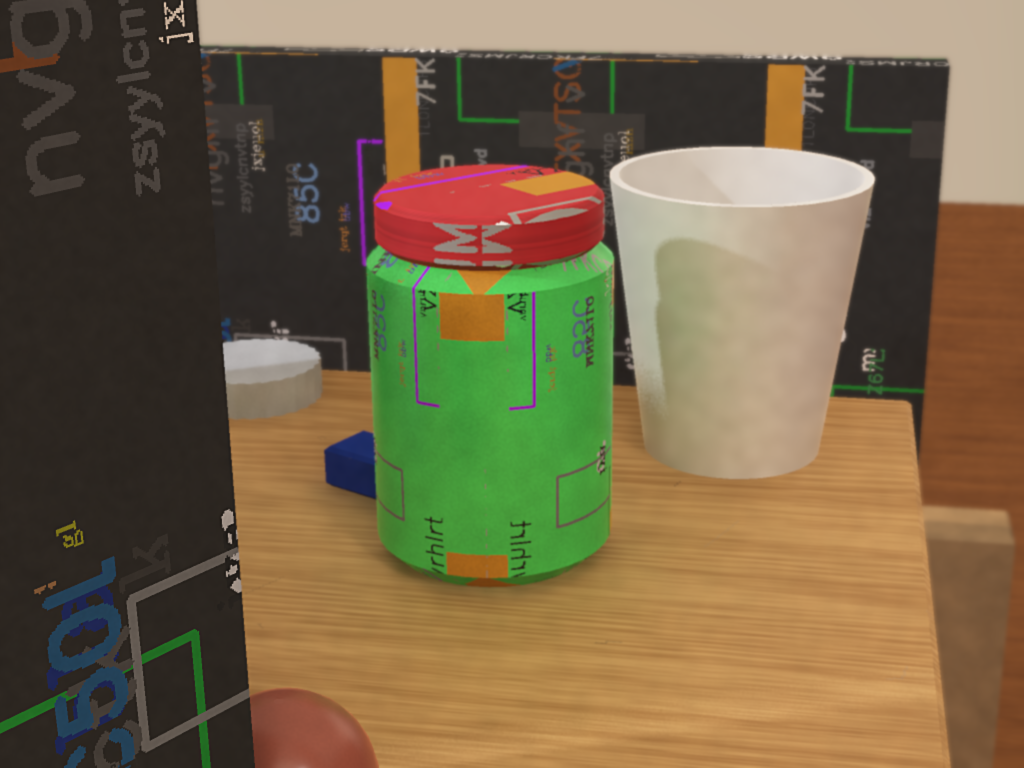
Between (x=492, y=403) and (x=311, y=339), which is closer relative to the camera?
(x=492, y=403)

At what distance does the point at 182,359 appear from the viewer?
0.281m

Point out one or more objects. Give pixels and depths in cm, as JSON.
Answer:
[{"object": "cap", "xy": [270, 377], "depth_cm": 60.1}]

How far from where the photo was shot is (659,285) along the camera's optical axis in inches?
20.67

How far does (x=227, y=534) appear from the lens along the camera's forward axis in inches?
11.71

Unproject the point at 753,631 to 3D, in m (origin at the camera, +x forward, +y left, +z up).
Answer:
(0.449, -0.065, -0.067)

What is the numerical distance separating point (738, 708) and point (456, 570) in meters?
0.095

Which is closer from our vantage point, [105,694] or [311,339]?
[105,694]

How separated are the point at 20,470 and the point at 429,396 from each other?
200 millimetres

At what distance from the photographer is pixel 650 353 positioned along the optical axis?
1.776 feet

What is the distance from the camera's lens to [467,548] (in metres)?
0.464

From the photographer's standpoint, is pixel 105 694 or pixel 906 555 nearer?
pixel 105 694

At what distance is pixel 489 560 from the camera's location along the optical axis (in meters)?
0.465

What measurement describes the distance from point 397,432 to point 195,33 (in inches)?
8.25

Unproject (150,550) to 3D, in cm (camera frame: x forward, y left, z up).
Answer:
(28.4, 6.2, -2.8)

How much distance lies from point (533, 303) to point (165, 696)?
17.9cm

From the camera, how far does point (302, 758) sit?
332 millimetres

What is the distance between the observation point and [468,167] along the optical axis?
0.489m
